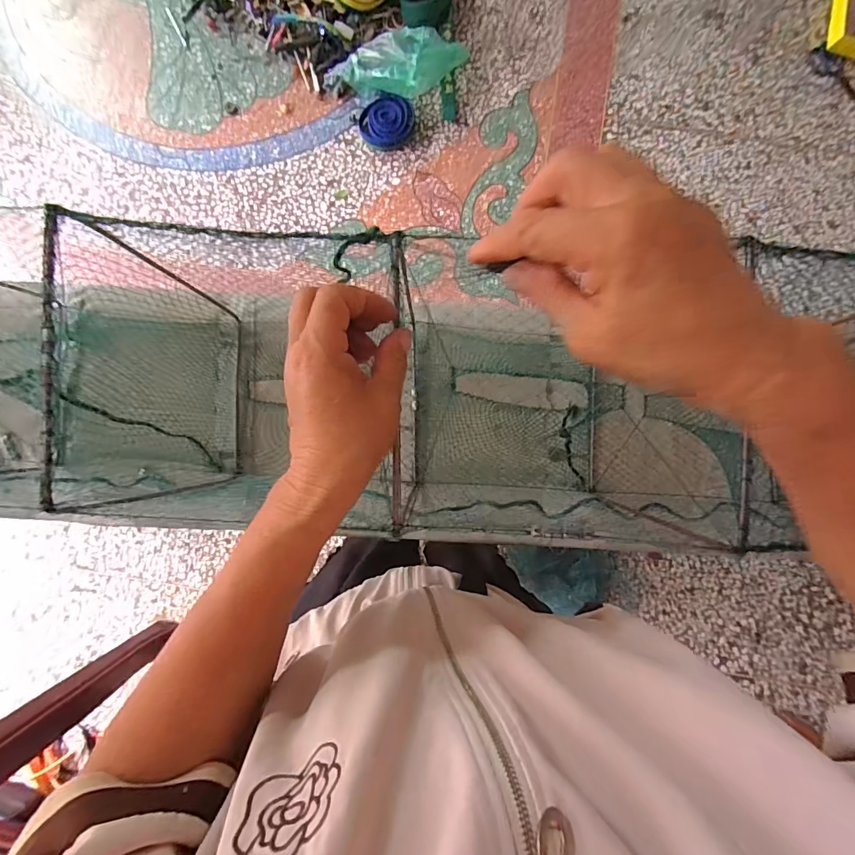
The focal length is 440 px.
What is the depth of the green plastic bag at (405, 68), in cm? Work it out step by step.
Edges: (325, 84), (469, 54)
Physical size ≈ 39.8 cm
Size in the image = √((469 - 325)² + (84 - 54)²) = 147 px
Depth = focal length × physical size / size in the image = 440 × 39.8 / 147 = 119.1 cm
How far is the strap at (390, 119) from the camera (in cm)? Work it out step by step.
Edges: (358, 122), (415, 122)
Physical size ≈ 16.0 cm
Size in the image = 415 - 358 = 57 px
Depth = focal length × physical size / size in the image = 440 × 16.0 / 57 = 123.5 cm
